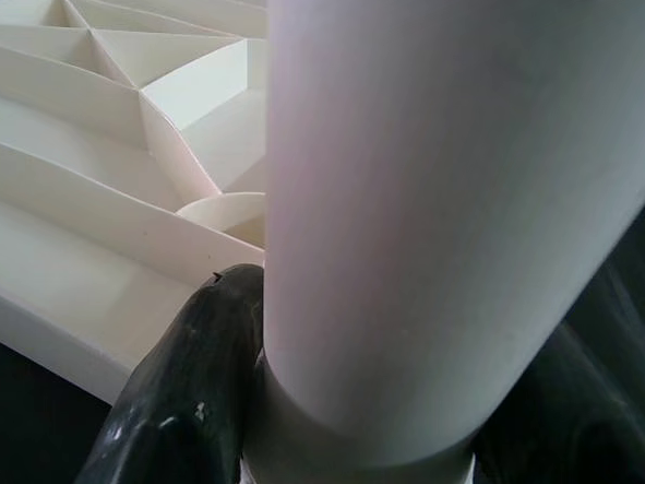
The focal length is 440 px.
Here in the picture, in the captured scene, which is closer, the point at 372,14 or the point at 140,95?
the point at 372,14

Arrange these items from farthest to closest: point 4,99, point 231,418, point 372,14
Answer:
1. point 4,99
2. point 231,418
3. point 372,14

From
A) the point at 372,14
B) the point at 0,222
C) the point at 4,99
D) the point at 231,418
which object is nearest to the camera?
the point at 372,14

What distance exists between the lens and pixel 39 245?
14.7cm

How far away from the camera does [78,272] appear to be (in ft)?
0.458

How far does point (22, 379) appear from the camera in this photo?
0.127 meters

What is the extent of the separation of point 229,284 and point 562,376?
0.050m

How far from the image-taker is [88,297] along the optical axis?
0.132 meters

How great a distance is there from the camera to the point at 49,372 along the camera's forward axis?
5.15 inches

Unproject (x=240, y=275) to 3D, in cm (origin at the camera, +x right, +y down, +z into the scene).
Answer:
(-1.4, 0.6, 7.6)

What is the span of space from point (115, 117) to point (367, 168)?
19.1cm

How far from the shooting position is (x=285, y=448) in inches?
2.55

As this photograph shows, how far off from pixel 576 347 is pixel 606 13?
0.043 metres

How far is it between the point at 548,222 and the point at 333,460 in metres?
0.042

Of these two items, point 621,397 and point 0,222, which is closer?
point 621,397

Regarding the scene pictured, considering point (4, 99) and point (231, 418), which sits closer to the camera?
point (231, 418)

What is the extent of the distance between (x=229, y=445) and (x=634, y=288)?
177 millimetres

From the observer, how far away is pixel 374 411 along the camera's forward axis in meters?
0.055

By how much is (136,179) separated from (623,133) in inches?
6.92

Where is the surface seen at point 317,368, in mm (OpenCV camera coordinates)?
(-1, 16, 55)

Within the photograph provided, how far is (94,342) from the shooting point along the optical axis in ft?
0.385

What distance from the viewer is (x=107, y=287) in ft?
0.448

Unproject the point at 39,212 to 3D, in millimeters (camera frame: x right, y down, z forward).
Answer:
(-103, -11, 157)
